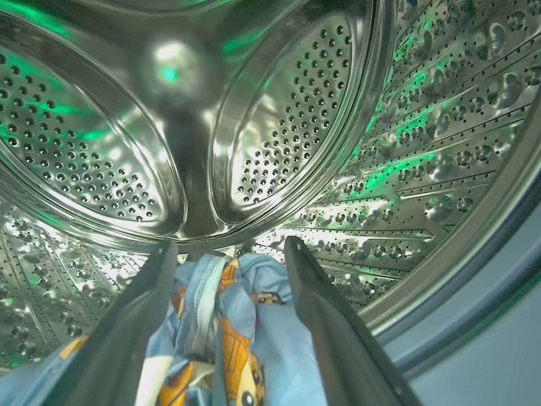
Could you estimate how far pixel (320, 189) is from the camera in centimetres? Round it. around 37cm
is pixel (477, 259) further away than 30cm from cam no
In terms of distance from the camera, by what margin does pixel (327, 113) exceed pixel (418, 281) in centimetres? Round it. around 17cm
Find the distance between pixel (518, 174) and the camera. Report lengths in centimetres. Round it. around 13cm
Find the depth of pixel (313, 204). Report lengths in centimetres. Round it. around 37cm
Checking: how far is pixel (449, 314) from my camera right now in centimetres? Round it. around 15cm
